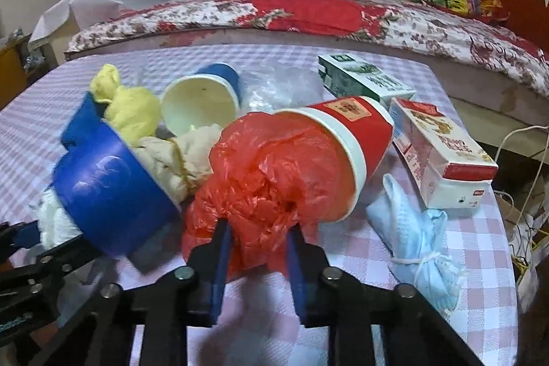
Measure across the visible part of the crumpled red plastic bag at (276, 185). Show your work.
Real span ~ 8.7 cm
Edge pixels: (243, 270), (304, 116)
Apparent span = sqrt((304 - 243)**2 + (270 - 116)**2) = 166 px
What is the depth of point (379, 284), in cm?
11.5
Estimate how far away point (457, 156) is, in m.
0.11
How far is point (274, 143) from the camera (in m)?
0.12
